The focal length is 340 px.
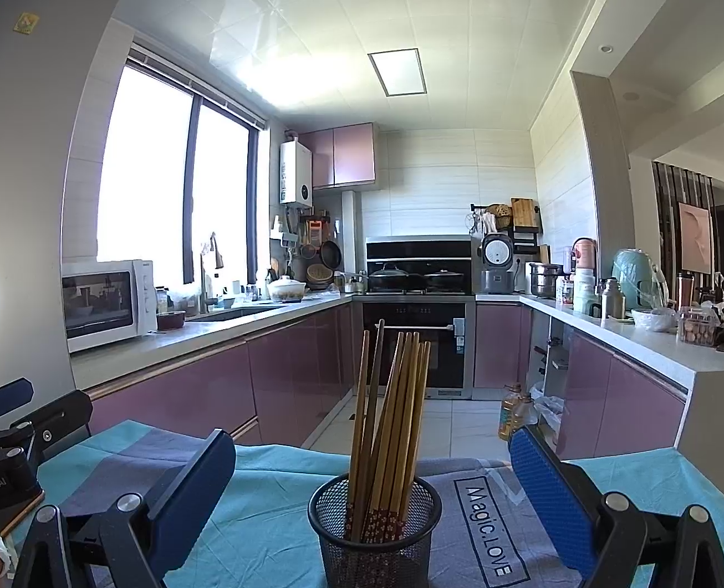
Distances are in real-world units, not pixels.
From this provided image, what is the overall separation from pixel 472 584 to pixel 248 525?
0.207 meters

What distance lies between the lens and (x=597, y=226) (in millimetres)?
1408

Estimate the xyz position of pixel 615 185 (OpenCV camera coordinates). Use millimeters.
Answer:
(1306, -622, 1355)

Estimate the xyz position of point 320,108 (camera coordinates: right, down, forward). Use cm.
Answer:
(-31.7, -141.0, 228.5)

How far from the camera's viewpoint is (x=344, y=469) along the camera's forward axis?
0.350m

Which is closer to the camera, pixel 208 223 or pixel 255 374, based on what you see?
pixel 255 374

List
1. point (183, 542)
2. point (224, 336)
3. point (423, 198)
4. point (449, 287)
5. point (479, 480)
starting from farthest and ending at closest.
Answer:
1. point (423, 198)
2. point (449, 287)
3. point (224, 336)
4. point (479, 480)
5. point (183, 542)

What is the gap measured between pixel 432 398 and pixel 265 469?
2168 millimetres

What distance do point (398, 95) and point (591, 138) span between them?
52.30 inches

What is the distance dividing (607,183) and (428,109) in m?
1.476

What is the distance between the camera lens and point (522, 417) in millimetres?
1531

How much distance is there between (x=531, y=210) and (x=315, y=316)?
1.953m

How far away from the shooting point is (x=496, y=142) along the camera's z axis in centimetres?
258.7

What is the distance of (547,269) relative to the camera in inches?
72.64

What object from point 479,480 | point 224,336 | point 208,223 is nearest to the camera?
point 479,480

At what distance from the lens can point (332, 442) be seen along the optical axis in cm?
176.4

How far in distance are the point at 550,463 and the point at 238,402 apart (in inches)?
47.15

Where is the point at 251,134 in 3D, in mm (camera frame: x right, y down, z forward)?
(-831, -1231, 2291)

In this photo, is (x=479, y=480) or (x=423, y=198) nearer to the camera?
(x=479, y=480)

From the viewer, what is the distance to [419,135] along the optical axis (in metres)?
2.750

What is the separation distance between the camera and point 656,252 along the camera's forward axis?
2.132 meters

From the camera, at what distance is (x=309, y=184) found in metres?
2.677

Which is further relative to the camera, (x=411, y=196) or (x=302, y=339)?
(x=411, y=196)
